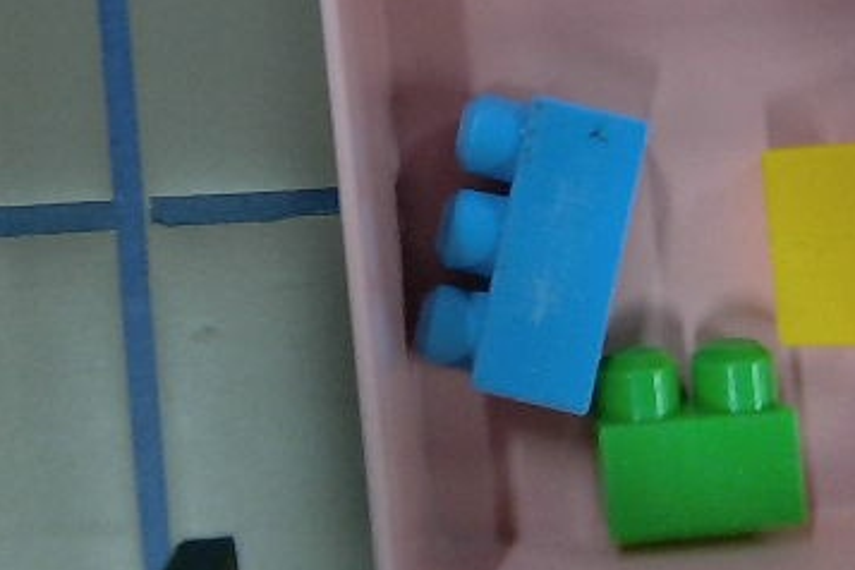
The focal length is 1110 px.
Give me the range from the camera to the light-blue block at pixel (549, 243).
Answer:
About 34.1 cm.
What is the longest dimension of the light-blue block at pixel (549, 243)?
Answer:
About 9.2 cm.
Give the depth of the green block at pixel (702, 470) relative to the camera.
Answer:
About 35.0 cm.
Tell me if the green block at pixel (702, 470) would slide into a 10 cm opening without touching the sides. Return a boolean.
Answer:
True
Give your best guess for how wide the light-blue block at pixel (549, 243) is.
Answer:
About 5.6 cm.
